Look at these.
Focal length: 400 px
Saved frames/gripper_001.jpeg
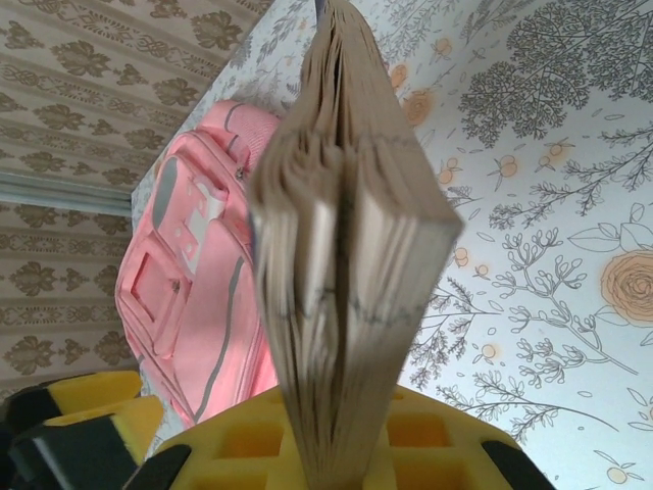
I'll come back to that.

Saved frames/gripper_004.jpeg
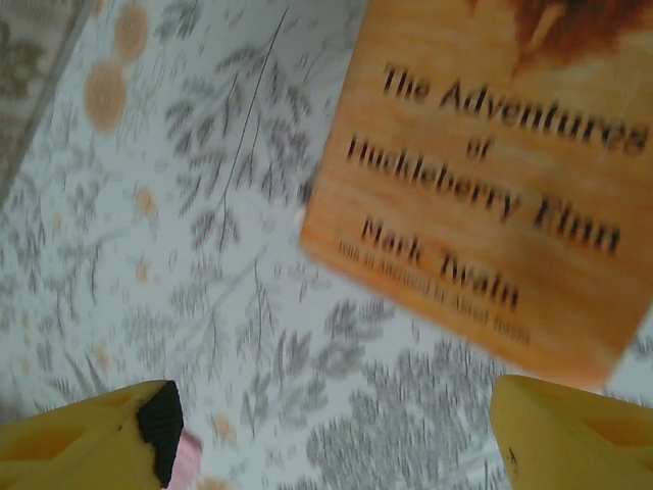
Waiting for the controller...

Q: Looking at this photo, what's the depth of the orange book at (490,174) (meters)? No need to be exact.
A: Approximately 0.11 metres.
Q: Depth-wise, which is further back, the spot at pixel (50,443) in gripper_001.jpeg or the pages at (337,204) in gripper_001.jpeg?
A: My answer is the spot at pixel (50,443) in gripper_001.jpeg.
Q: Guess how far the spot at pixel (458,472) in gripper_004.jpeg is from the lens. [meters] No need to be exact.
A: Its depth is about 0.15 metres.
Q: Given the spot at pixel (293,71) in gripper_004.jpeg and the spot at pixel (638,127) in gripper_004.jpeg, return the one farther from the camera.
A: I'd go with the spot at pixel (293,71) in gripper_004.jpeg.
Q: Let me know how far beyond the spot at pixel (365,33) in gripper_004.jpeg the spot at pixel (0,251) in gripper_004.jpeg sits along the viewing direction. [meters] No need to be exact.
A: It's 0.18 metres deeper.
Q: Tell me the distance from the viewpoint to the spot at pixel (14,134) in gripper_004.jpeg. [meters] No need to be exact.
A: I'd estimate 0.30 metres.
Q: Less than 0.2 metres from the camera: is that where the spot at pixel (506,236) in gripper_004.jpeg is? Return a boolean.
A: True
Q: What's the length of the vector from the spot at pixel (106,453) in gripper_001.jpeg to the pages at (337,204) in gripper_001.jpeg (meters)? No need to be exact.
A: Somewhere around 0.24 metres.
